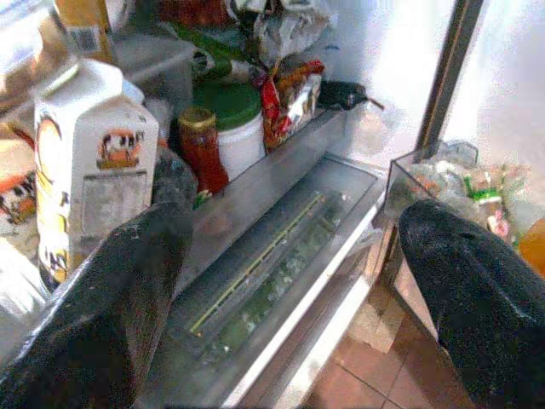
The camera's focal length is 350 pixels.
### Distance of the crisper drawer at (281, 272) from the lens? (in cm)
About 46.5 cm

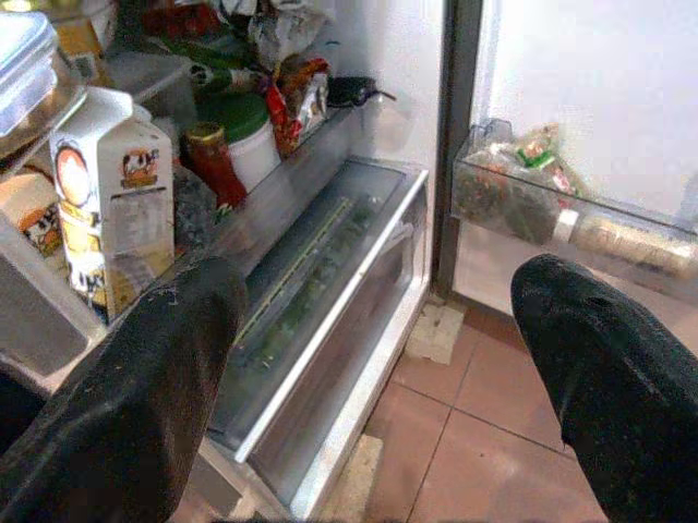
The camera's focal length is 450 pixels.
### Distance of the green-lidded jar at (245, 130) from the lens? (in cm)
About 50.0 cm

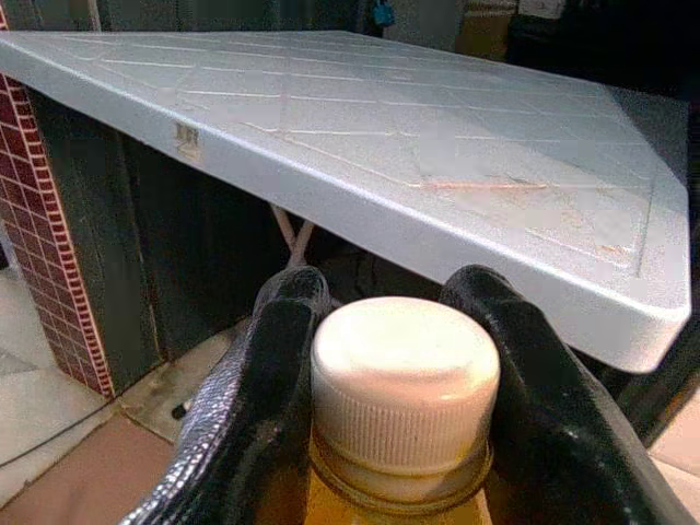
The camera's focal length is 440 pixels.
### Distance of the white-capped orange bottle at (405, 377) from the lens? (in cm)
About 6.1 cm

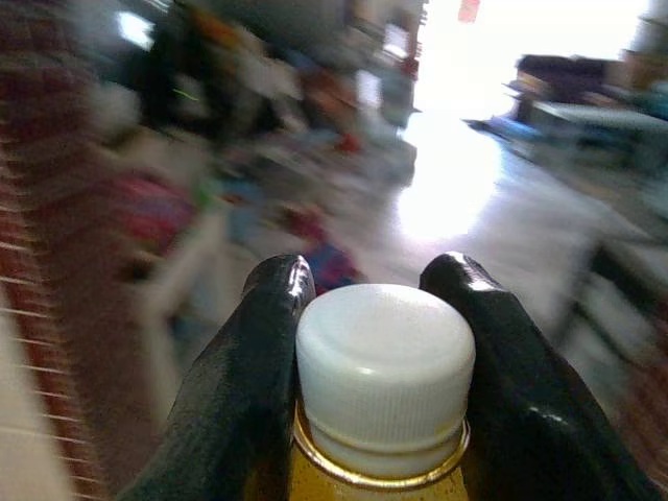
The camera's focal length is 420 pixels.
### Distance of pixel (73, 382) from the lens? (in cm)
About 60.4 cm

